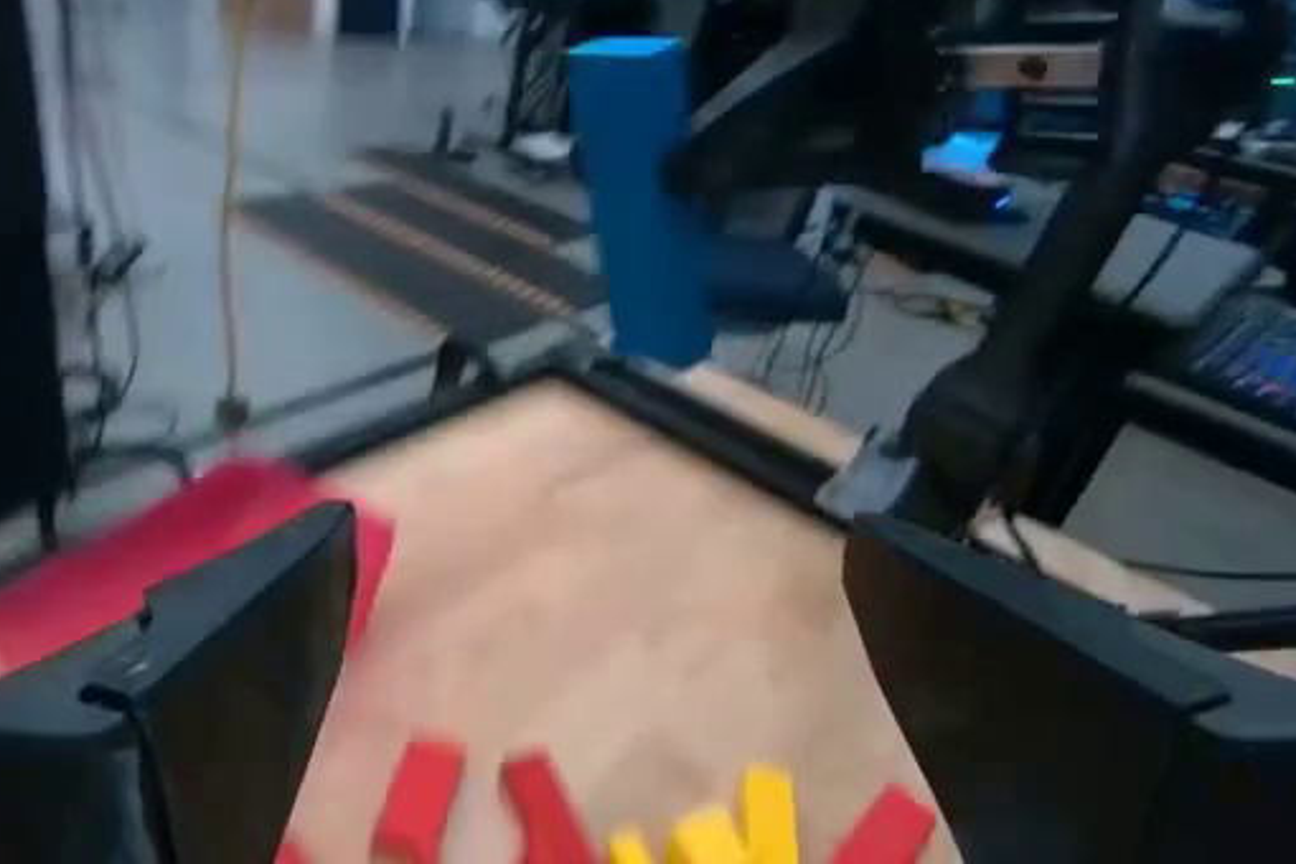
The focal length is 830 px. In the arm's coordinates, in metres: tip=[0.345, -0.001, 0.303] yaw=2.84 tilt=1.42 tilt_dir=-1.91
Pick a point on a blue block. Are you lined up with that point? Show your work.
Blue block: at (626, 72)
Where the gripper would land if lowered straight down: below the picture
Error right in the picture ≈ 0.002 m
Error up in the picture ≈ 0.131 m
Picture right, in the arm's axes = (cos(yaw), sin(yaw)) = (cos(2.84), sin(2.84)) = (-0.955, 0.297)
Picture up, in the arm's axes = (-sin(yaw), cos(yaw)) = (-0.297, -0.955)
Move = error right · picture right + error up · picture up = 0.002 · (-0.955, 0.297) + 0.131 · (-0.297, -0.955) = (-0.041, -0.125) m
New position = tip + move = (0.345, -0.001) + (-0.041, -0.125) = (0.304, -0.126) m
Length of the move = √((-0.041)² + (-0.125)²) = 0.132 m
Lined up (within 0.02 m)? 0.132 ≥ 0.02, so no
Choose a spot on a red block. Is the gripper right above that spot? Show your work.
Red block: at (430, 763)
Where the gripper would land if lowered straight down: below the picture
Error right in the picture ≈ -0.007 m
Error up in the picture ≈ 0.194 m
Picture right, in the arm's axes = (cos(yaw), sin(yaw)) = (cos(2.84), sin(2.84)) = (-0.955, 0.297)
Picture up, in the arm's axes = (-sin(yaw), cos(yaw)) = (-0.297, -0.955)
Move = error right · picture right + error up · picture up = -0.007 · (-0.955, 0.297) + 0.194 · (-0.297, -0.955) = (-0.051, -0.187) m
New position = tip + move = (0.345, -0.001) + (-0.051, -0.187) = (0.294, -0.188) m
Length of the move = √((-0.051)² + (-0.187)²) = 0.194 m
Lined up (within 0.02 m)? 0.194 ≥ 0.02, so no
